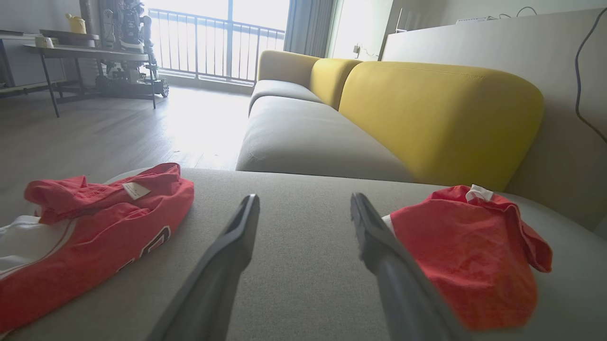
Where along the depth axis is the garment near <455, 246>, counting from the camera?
10.8 inches.
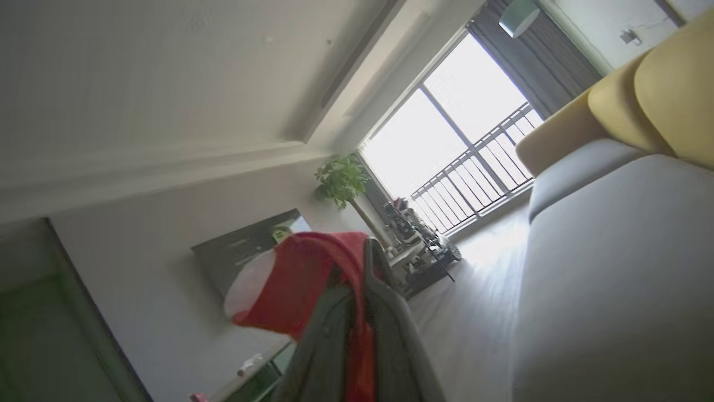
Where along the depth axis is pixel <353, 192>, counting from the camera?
130.9 inches.
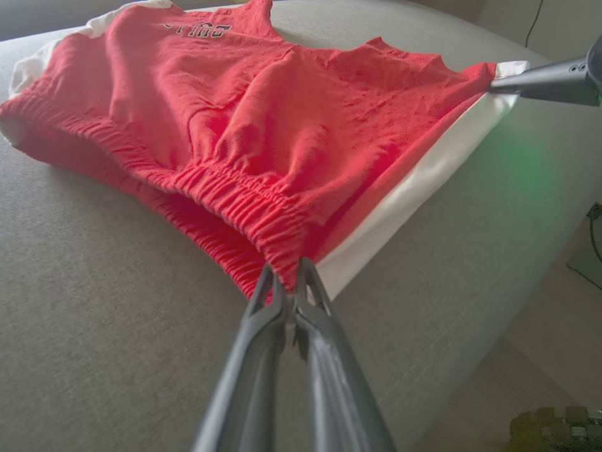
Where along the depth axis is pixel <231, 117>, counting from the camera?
6.9 inches.
